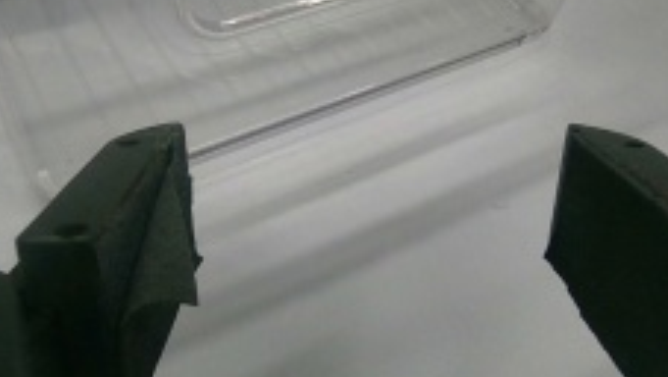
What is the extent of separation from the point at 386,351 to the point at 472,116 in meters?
0.074

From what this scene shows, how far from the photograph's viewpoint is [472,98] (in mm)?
180

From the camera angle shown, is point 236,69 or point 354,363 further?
point 236,69

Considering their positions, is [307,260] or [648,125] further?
[648,125]

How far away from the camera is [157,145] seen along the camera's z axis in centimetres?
9.7

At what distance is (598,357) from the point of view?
14.0 centimetres

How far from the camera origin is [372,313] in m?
0.139

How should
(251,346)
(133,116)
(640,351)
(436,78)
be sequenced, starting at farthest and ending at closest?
(436,78) → (133,116) → (251,346) → (640,351)

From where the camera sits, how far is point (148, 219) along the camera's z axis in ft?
0.285

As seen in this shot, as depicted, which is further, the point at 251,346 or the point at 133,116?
the point at 133,116

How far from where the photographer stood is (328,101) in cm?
17.2

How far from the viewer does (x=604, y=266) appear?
0.092 meters

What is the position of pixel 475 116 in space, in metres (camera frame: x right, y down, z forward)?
(0.039, -0.020, 0.177)

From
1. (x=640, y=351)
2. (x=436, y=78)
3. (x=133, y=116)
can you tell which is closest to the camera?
(x=640, y=351)

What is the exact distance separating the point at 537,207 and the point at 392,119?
44 mm

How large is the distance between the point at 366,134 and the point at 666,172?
89 millimetres

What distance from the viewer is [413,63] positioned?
0.184 m

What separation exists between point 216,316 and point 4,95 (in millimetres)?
80

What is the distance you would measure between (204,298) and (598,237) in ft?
0.265

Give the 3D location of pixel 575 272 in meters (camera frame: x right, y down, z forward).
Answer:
(0.038, 0.013, 0.100)

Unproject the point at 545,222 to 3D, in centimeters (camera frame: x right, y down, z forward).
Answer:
(5.3, 0.9, 15.8)

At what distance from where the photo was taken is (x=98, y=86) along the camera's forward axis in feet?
0.542

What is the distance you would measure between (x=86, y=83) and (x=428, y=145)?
3.51 inches
